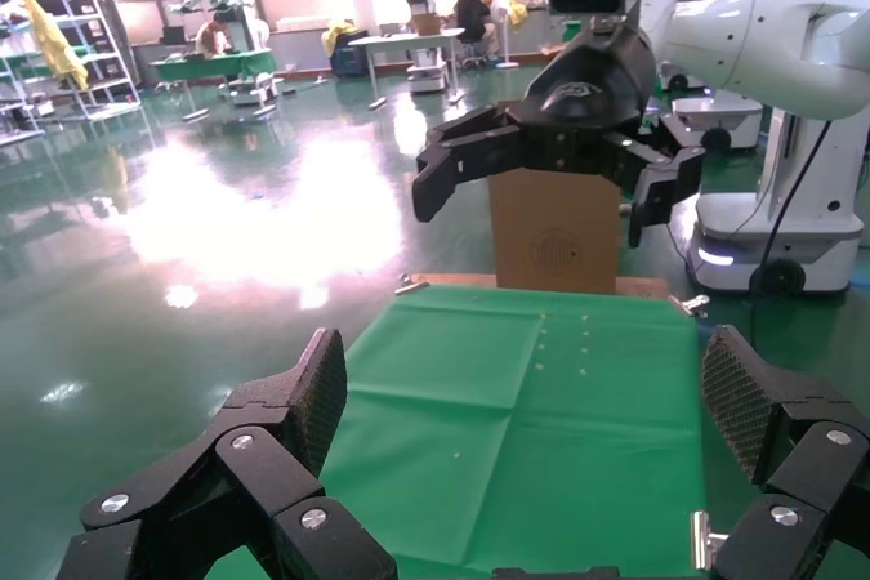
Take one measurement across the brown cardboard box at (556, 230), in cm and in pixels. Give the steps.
Real span ~ 42.2 cm
Edge pixels: (493, 227), (615, 234)
Span in pixels = sqrt((615 - 493)**2 + (234 - 227)**2) = 122 px
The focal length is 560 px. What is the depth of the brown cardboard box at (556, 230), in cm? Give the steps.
Depth = focal length * real span / span in pixels = 560 * 42.2 / 122 = 193.7 cm
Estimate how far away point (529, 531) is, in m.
0.687
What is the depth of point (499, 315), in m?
1.114
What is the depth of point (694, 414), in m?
0.848
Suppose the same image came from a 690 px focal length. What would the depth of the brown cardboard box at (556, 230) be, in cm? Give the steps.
Depth = focal length * real span / span in pixels = 690 * 42.2 / 122 = 238.7 cm
